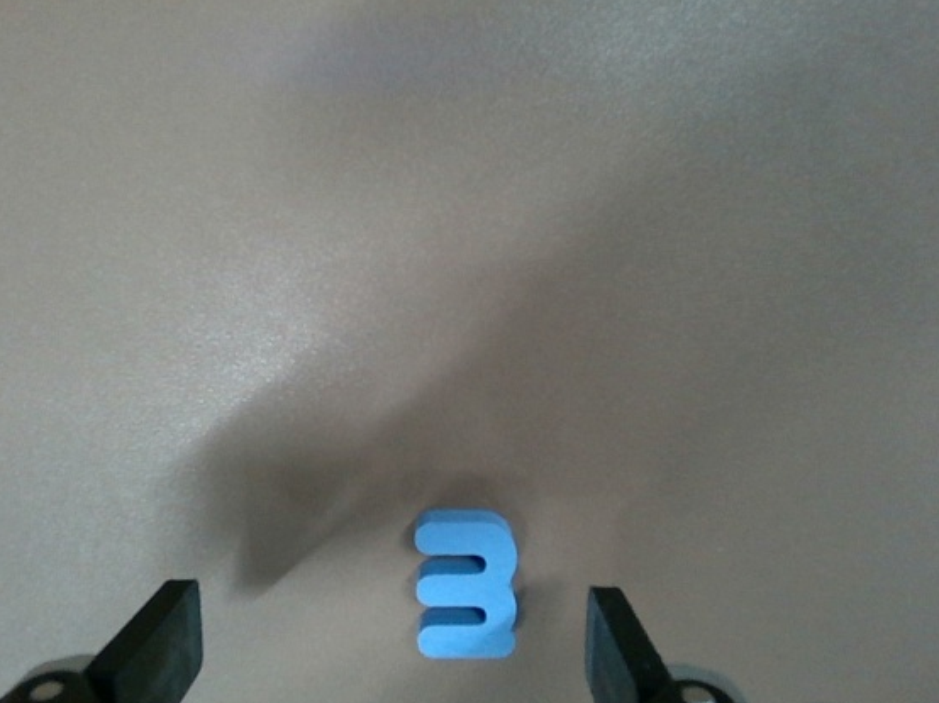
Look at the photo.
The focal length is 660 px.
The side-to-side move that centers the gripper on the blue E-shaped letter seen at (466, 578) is 1.8 cm to the right.
